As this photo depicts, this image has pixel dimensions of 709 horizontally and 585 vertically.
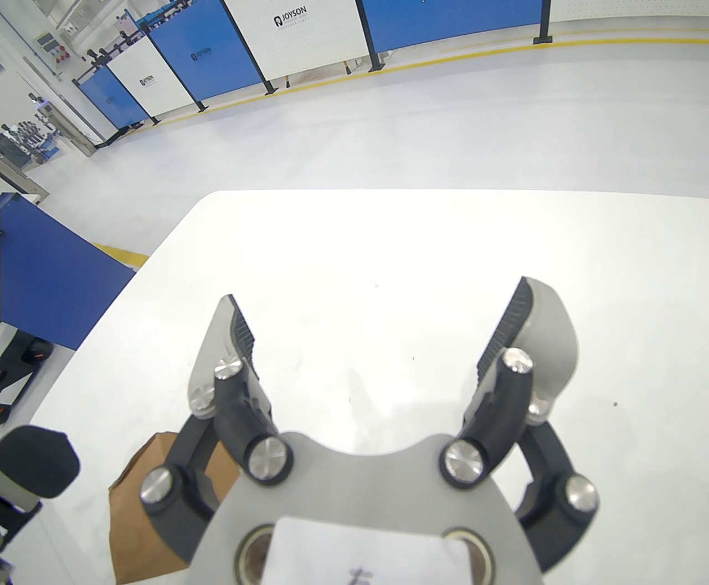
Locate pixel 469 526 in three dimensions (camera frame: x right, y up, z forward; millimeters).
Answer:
(20, -47, 48)

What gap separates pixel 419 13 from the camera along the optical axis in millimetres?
2187

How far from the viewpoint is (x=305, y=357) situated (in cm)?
31.3

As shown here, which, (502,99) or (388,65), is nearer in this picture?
(502,99)

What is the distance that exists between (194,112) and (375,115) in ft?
11.934

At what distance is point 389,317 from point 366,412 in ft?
0.347

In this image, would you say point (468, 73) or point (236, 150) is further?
point (236, 150)

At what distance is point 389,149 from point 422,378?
1.780 m

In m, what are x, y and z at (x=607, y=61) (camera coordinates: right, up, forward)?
(1.604, 1.409, 1.623)

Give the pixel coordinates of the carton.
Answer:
(135,498)

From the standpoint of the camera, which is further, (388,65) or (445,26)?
(388,65)

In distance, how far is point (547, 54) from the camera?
1879 millimetres

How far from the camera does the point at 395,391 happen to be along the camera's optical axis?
26.3cm

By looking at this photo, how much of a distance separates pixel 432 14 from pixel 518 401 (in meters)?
3.122

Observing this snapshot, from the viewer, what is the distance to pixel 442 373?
26.1cm

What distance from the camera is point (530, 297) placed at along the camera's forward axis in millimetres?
85

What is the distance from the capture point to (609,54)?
5.479 feet

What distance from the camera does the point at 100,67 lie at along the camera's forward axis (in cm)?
363.2
